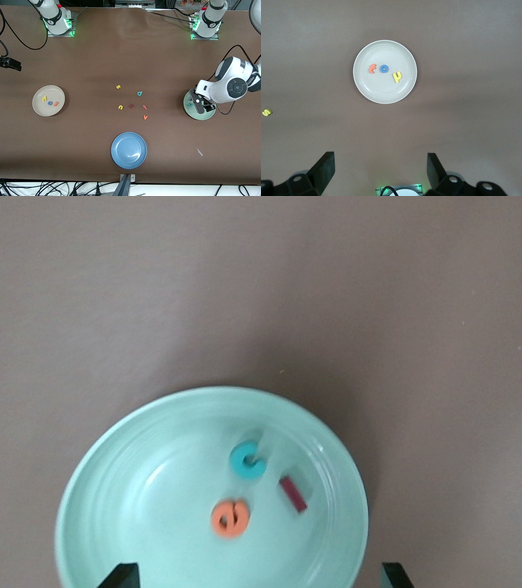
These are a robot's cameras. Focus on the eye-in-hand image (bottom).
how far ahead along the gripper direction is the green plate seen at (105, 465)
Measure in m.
0.092 m
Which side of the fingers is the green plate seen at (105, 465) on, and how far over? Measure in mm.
104 mm to the left
